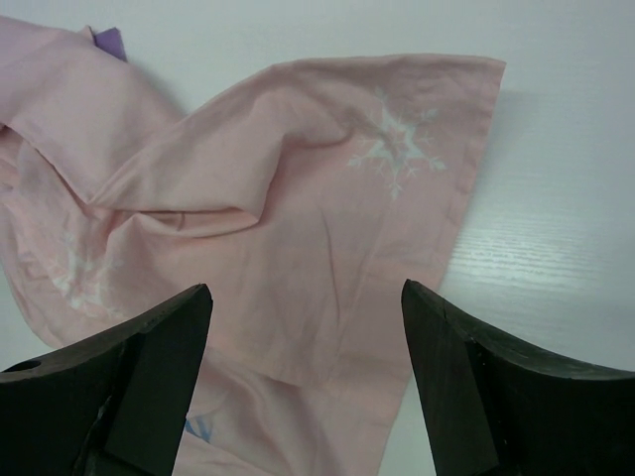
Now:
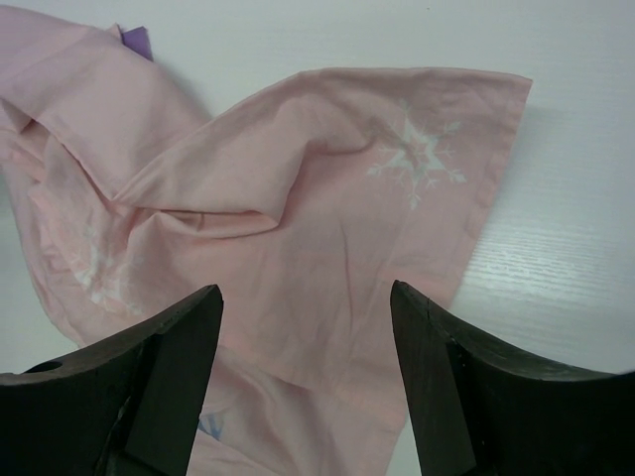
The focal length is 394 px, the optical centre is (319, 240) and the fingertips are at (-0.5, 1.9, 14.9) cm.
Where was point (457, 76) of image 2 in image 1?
[431, 61]
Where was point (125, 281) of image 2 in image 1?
[105, 284]
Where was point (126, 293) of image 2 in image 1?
[107, 297]
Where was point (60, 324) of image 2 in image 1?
[41, 333]
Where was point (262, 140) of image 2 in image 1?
[238, 135]
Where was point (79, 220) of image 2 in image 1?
[56, 225]
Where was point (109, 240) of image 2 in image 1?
[87, 244]
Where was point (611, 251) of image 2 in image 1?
[595, 231]
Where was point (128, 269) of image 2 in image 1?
[108, 272]
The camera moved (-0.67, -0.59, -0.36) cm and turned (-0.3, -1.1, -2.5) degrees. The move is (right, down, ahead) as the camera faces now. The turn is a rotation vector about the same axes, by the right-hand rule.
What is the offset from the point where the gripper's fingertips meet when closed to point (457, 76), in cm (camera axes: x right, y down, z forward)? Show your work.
In image 1: (431, 61)
Lens distortion: small
Corrected for the turn = (431, 61) rotated by (0.3, 1.1, 2.5) degrees = (447, 63)
Shift in y = 63 - 76 = -13 px
Pixels from centre = 63 - 240 = -177 px
Depth = (focal length · move down - pixels from centre · move ahead) / shift = (394 · (-0.59) - (-177) · (-0.36)) / (-13) = (-232.46 - 63.72) / (-13) = -296.18 / (-13) = 22.8 cm
Right of the camera ≈ 8.1 cm
Down from the camera ≈ -9.6 cm
From the fingertips = (right, down, depth) - fingertips = (8.1, -9.6, 22.8) - (-0.5, 1.9, 14.9) = (8.6, -11.5, 7.9) cm
Would closing now pinch that exact spot? no
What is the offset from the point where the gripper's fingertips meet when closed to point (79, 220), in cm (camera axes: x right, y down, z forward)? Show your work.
In image 1: (56, 225)
Lens distortion: small, but the point shifts too little to triangulate reliably
Estimated depth ≈ 28.6 cm
Right of the camera ≈ -17.6 cm
Down from the camera ≈ -1.5 cm
From the fingertips = (right, down, depth) - fingertips = (-17.6, -1.5, 28.6) - (-0.5, 1.9, 14.9) = (-17.1, -3.4, 13.7) cm
Would closing now pinch that exact spot? no
